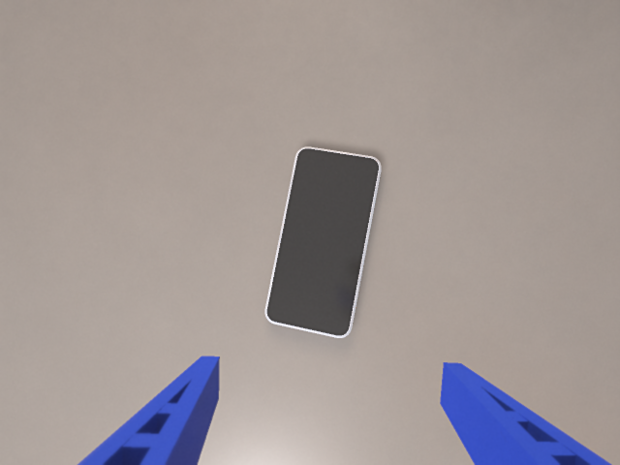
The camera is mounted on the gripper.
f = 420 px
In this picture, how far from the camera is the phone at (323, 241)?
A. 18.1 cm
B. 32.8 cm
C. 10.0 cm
B
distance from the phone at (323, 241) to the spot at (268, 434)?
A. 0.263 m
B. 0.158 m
B
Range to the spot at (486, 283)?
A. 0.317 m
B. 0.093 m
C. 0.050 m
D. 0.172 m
A
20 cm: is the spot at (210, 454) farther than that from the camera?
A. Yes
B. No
A
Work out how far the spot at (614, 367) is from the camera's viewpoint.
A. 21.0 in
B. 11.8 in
B
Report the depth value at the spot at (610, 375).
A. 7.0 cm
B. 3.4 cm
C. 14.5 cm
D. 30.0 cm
D
